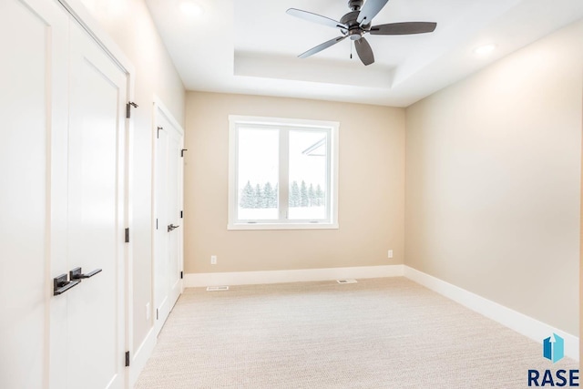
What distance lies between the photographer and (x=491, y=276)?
2896mm

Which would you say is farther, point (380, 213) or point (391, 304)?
point (380, 213)

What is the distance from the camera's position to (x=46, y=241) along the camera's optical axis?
1.03 meters

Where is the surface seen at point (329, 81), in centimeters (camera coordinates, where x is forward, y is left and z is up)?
(350, -49, 147)

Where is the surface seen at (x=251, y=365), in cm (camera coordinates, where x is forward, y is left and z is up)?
(206, 30, -131)

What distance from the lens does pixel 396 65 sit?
3543 mm

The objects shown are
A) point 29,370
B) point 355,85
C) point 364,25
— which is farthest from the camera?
point 355,85

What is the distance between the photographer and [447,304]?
3215 mm

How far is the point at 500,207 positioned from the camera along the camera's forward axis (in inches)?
111

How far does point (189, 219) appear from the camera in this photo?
3.76 meters

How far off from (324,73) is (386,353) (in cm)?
318

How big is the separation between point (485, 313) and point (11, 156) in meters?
3.90

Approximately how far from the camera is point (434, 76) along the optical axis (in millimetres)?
3234

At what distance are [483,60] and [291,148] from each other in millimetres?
2529

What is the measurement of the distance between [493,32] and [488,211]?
1.76m

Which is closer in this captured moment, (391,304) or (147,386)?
(147,386)

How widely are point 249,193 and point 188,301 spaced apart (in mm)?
1657

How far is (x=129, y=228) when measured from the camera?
1761 mm

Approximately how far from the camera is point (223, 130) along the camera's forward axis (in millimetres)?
3863

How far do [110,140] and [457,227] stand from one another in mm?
3692

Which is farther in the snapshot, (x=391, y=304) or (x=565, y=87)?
(x=391, y=304)

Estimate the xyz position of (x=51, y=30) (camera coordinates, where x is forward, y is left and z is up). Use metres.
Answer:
(1.03, 0.92, 0.63)

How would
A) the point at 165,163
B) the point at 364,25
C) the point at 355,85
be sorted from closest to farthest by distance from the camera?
the point at 364,25
the point at 165,163
the point at 355,85
